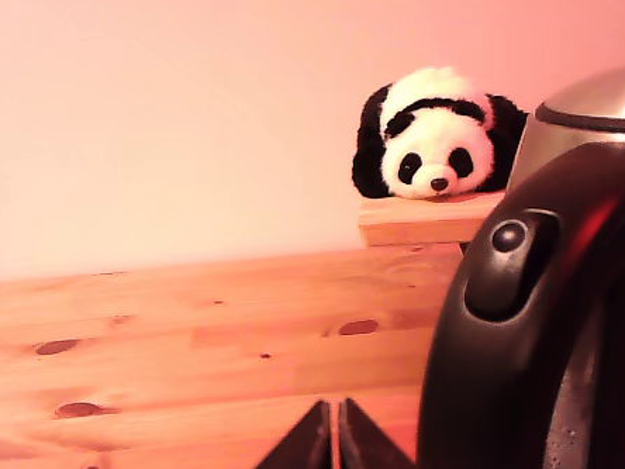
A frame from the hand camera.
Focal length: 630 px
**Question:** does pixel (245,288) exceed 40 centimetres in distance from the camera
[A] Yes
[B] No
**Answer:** [A] Yes

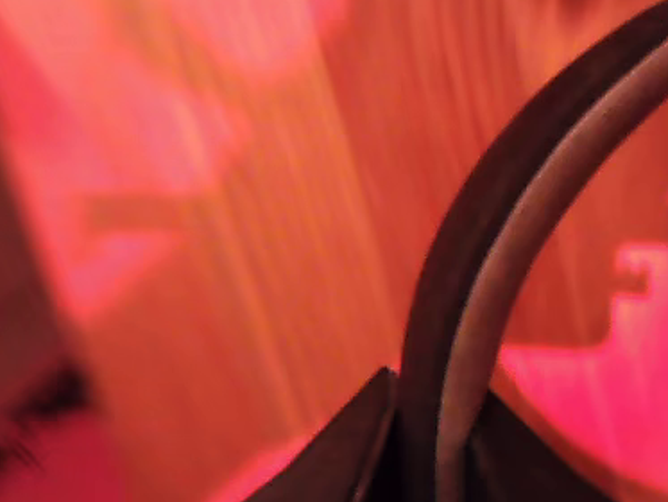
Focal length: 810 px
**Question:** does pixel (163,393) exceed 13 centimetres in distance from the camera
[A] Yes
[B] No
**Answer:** [A] Yes

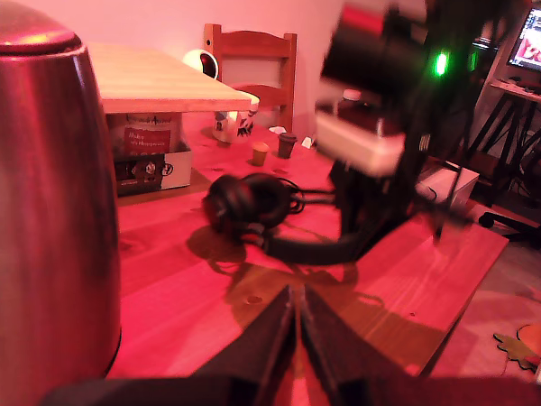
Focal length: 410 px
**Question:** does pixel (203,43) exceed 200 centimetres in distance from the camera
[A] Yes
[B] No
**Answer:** [B] No

